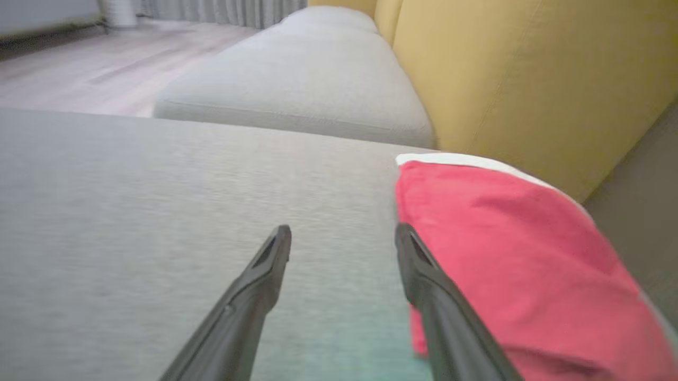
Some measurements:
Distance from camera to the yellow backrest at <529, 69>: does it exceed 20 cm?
yes

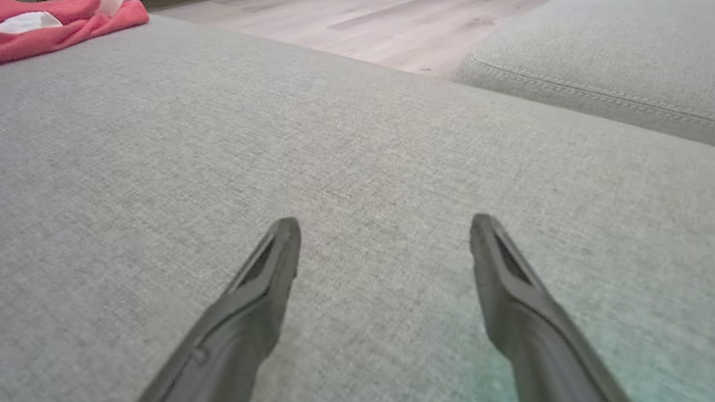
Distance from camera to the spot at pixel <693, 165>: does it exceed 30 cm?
no

